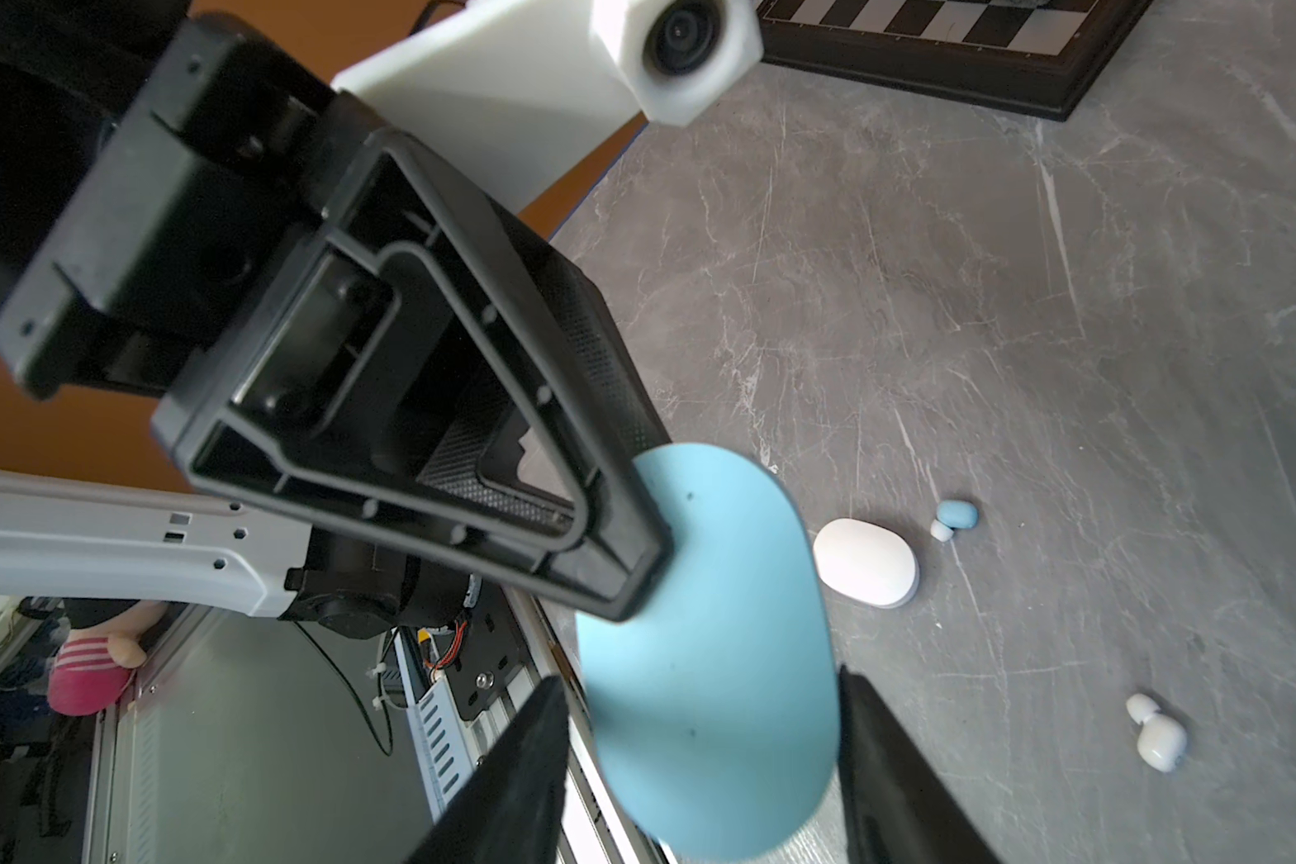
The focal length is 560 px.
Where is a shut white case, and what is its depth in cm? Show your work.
Location: (865, 562)
Opposite edges: (853, 598), (877, 526)
Size in pixels = sqrt((877 - 853)^2 + (598 - 526)^2) = 76 px
Real size: about 4.1 cm
Depth = focal length * real size / size in pixels = 560 * 4.1 / 76 = 30.2 cm
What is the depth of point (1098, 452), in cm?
30.7
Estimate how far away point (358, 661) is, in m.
0.519
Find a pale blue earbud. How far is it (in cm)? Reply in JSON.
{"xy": [955, 515], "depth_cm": 31.7}
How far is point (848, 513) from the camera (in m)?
0.359
